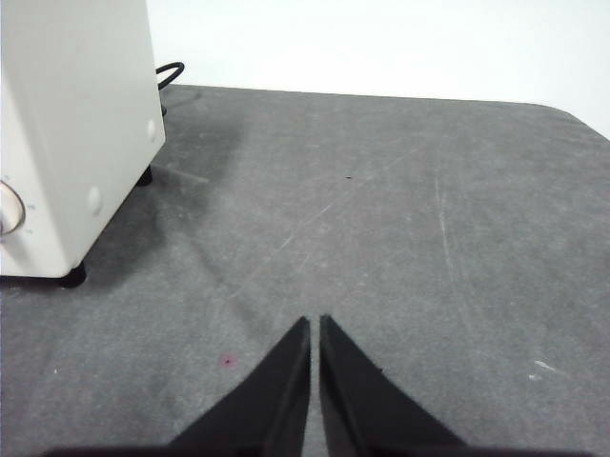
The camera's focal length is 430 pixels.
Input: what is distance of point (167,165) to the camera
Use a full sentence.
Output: Point (167,165) appears at a camera distance of 44.0 cm.
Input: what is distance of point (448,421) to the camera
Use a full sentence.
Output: Point (448,421) appears at a camera distance of 22.3 cm.
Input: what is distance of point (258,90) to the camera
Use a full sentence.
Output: Point (258,90) appears at a camera distance of 66.5 cm.
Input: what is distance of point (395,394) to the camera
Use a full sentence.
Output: Point (395,394) appears at a camera distance of 8.0 cm.
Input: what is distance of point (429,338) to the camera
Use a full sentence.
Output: Point (429,338) appears at a camera distance of 26.9 cm.
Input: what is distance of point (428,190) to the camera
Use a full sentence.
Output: Point (428,190) appears at a camera distance of 43.0 cm.
